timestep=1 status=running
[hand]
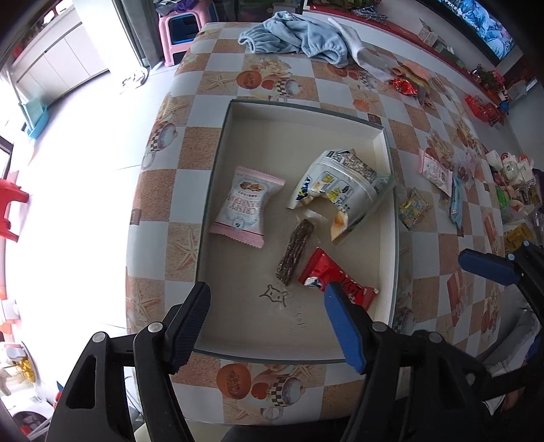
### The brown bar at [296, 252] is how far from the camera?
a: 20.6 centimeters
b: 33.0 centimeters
a

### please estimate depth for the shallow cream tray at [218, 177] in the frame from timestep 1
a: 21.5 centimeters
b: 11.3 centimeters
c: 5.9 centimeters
a

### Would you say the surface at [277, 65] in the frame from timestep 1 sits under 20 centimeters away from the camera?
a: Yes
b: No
b

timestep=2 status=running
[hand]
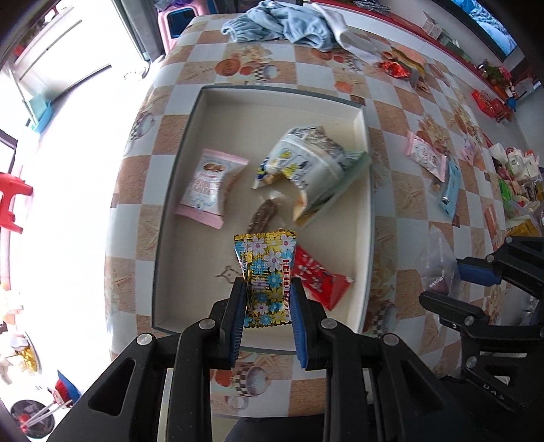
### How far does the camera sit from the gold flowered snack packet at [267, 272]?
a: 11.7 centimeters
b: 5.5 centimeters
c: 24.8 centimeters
a

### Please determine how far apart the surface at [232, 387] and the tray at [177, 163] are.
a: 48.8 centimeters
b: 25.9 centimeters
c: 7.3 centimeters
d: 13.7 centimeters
b

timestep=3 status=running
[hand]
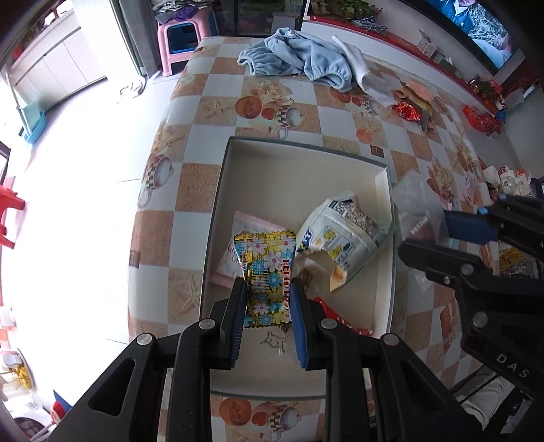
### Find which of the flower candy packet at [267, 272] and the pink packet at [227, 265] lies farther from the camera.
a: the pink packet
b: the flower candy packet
a

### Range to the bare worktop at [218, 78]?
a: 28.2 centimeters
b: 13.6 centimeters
a

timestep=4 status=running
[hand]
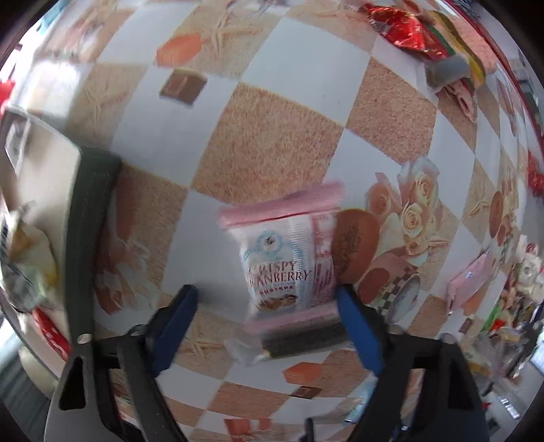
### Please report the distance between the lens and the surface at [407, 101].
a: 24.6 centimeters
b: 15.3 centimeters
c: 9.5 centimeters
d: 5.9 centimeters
c

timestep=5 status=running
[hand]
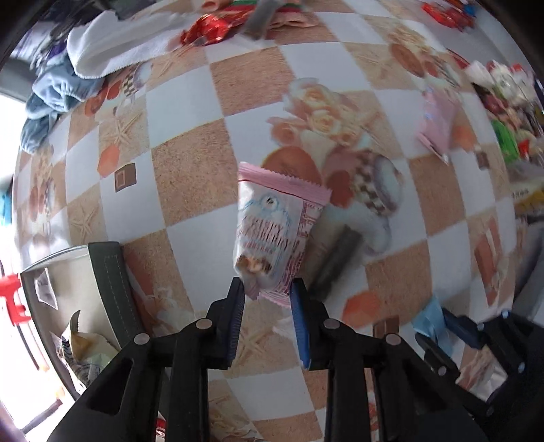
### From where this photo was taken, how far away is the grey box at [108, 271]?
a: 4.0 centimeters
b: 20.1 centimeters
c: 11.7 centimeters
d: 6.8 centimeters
c

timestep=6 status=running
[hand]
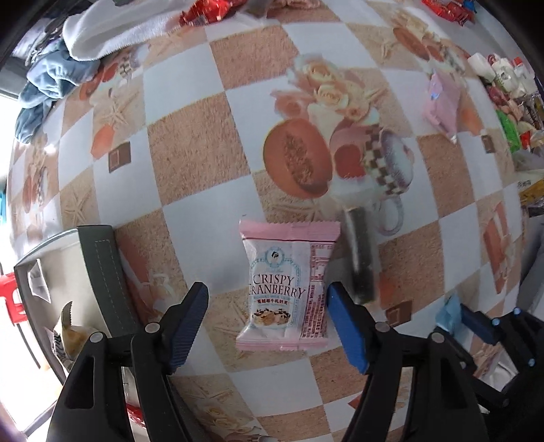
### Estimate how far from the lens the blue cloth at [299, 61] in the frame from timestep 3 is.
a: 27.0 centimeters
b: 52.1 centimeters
a

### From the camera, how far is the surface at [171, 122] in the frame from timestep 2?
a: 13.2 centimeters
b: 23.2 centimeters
b

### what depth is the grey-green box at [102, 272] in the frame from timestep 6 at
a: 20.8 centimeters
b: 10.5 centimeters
b

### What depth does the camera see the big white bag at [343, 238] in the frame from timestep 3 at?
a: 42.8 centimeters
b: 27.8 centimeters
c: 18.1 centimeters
c

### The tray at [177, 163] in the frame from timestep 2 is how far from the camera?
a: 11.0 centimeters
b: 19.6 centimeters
b

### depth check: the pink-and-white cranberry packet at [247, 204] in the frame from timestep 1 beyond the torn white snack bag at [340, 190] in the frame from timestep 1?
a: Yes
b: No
a

